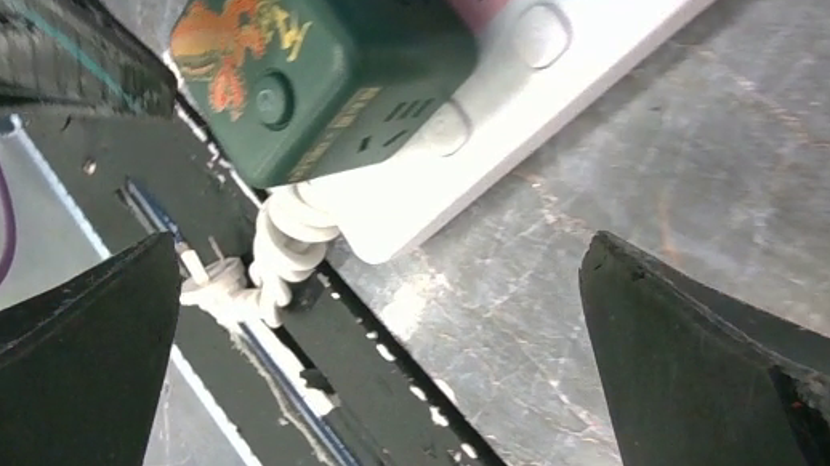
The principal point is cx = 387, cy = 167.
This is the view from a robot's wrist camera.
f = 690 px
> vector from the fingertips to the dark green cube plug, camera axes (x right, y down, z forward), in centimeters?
-1.3, -4.5, 1.1
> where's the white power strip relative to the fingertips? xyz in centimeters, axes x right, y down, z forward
4.9, -5.1, 3.6
